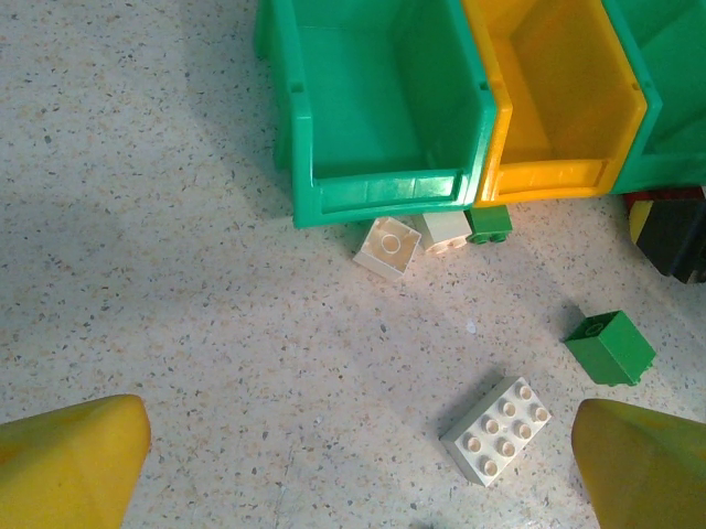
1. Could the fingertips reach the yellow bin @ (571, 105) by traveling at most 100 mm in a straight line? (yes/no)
No.
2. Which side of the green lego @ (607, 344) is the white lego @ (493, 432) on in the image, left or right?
left
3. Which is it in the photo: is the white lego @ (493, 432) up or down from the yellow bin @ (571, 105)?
down
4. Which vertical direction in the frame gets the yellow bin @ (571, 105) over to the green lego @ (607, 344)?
down
